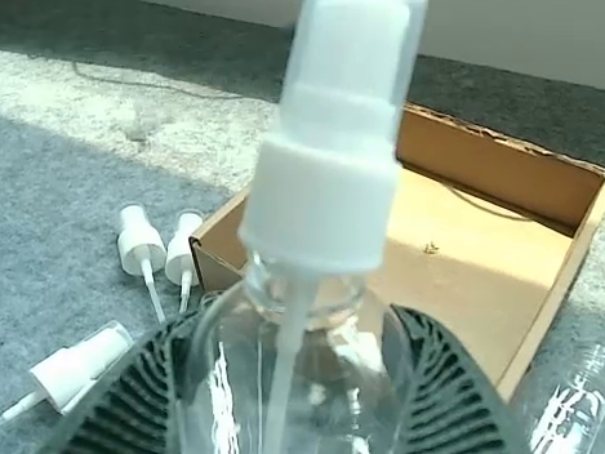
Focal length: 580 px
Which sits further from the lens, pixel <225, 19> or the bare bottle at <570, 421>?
pixel <225, 19>

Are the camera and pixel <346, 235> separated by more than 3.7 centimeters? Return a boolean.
true

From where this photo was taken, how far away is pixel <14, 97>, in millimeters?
approx. 442 millimeters

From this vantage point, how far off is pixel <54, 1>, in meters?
approx. 0.556 meters

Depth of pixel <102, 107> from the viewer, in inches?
approx. 16.8 inches

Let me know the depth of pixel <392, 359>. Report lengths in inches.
approx. 4.0 inches

